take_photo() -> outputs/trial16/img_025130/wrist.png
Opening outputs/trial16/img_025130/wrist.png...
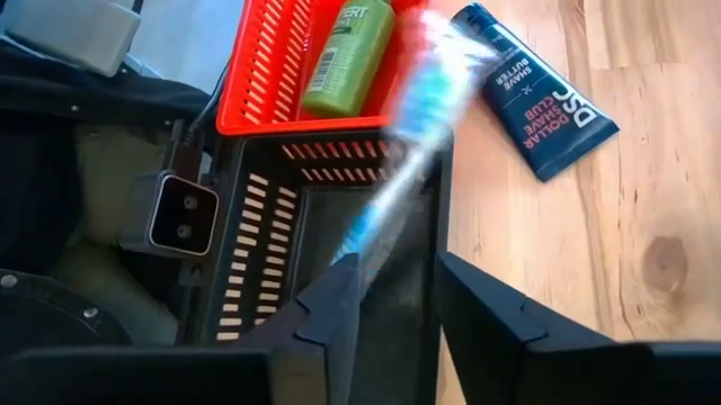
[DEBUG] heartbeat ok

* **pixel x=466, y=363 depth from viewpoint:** 0.081 metres
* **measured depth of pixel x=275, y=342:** 0.057 metres
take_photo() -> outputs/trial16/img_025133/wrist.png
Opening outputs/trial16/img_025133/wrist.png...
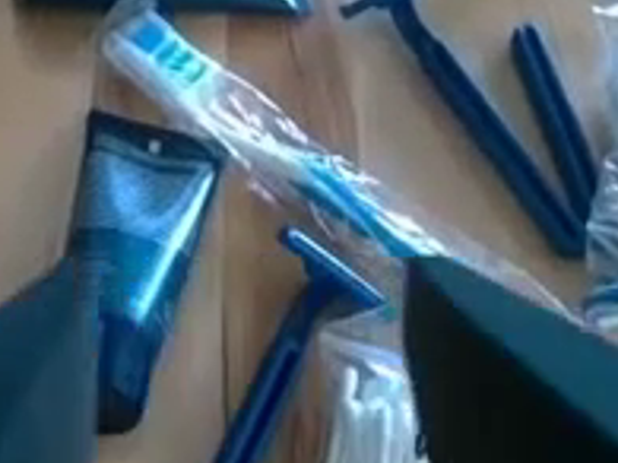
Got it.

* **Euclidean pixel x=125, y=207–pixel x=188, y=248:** 0.022 metres
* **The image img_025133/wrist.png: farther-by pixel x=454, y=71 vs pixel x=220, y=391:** 0.067 metres
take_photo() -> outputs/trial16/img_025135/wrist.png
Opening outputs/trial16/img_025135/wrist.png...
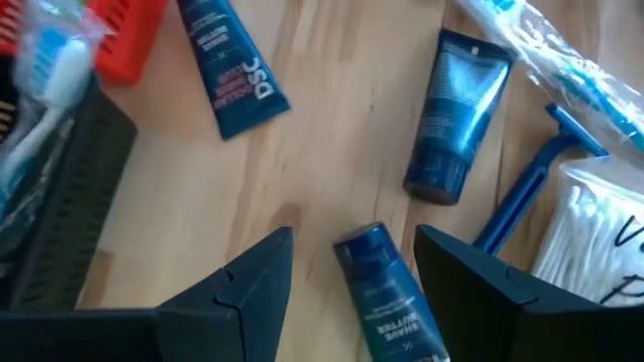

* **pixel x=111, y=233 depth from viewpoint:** 0.201 metres
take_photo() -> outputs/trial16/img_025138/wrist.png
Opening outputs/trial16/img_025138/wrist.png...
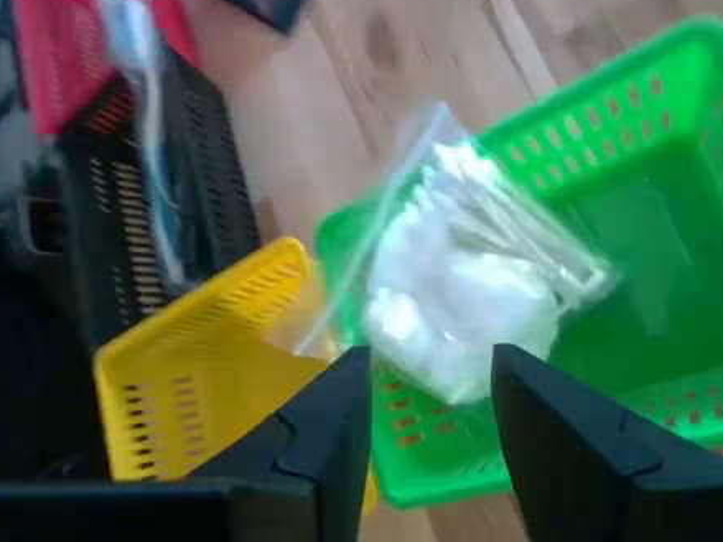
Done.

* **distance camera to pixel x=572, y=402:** 0.076 metres
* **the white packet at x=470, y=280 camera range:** 0.181 metres
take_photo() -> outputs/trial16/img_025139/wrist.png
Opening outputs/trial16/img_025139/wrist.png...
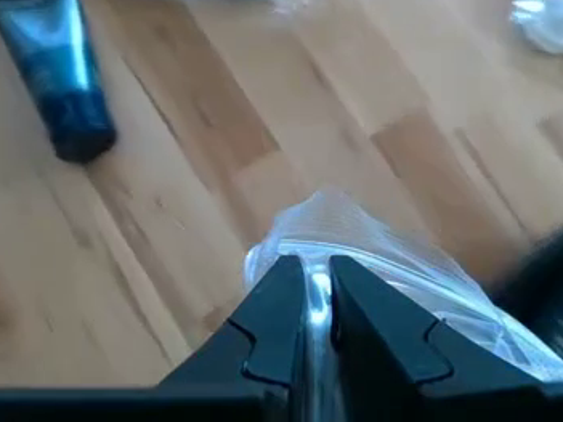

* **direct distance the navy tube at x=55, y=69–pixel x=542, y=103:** 0.263 metres
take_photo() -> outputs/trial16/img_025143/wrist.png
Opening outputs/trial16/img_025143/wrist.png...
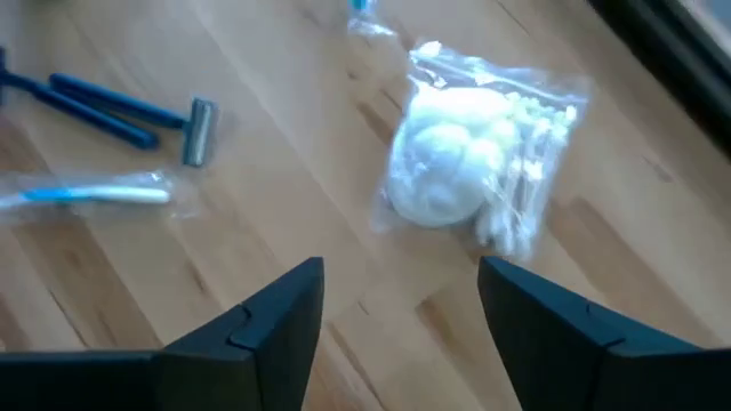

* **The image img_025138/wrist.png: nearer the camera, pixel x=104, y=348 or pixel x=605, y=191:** pixel x=605, y=191
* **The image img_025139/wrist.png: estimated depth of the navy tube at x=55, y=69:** 0.227 metres
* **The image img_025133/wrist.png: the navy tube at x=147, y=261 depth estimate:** 0.281 metres
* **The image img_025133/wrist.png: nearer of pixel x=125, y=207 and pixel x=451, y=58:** pixel x=125, y=207
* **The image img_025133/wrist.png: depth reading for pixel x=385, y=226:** 0.319 metres
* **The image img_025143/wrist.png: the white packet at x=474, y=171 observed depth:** 0.182 metres
